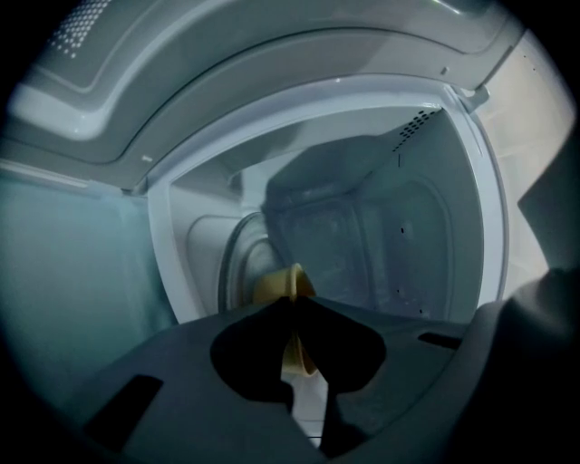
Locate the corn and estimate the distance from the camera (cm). Not found
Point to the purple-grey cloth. No purple-grey cloth visible
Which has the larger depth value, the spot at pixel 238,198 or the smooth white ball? Not in view
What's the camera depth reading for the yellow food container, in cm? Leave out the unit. 11.6
